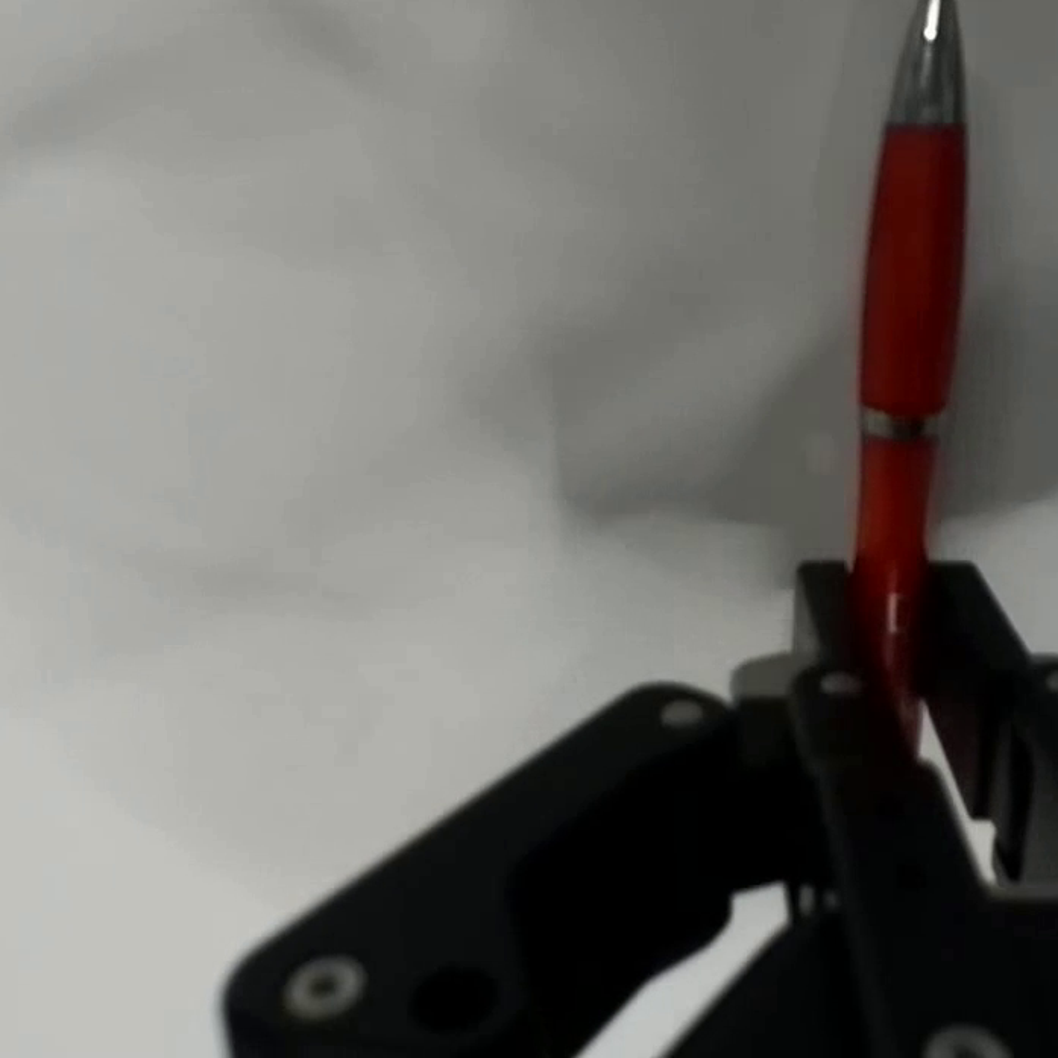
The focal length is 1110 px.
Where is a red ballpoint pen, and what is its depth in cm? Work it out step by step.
Pixel: (913, 266)
Endpoints: (860, 362), (950, 369)
Apparent span = √((950 - 860)² + (369 - 362)²) = 90 px
True span ≈ 1.2 cm
Distance = focal length × true span / apparent span = 1110 × 1.2 / 90 = 14.8 cm
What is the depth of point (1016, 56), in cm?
15.8
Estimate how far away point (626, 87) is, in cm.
15.8
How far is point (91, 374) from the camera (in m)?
0.17
